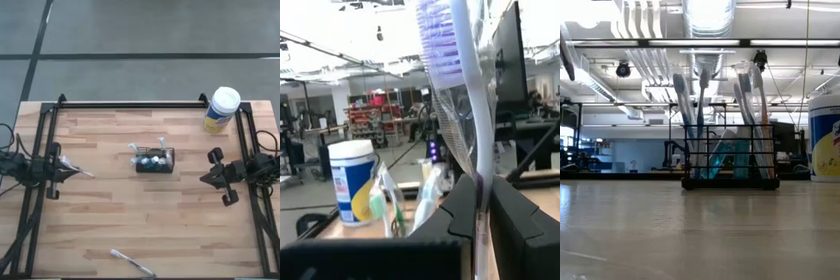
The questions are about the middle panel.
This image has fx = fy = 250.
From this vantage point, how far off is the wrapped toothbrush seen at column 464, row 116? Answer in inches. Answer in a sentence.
The depth of the wrapped toothbrush seen at column 464, row 116 is 4.0 in.
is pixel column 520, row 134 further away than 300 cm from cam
No.
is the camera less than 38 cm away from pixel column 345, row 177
No.
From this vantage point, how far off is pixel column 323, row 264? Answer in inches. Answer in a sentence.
The distance between the lens and pixel column 323, row 264 is 1.5 in.
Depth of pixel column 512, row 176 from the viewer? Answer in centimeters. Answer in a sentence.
Relative to the camera, pixel column 512, row 176 sits at a depth of 88.4 cm.
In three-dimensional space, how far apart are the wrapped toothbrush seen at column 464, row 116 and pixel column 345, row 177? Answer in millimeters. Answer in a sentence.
In the real scene, the wrapped toothbrush seen at column 464, row 116 and pixel column 345, row 177 are separated by 700 mm, point to point.
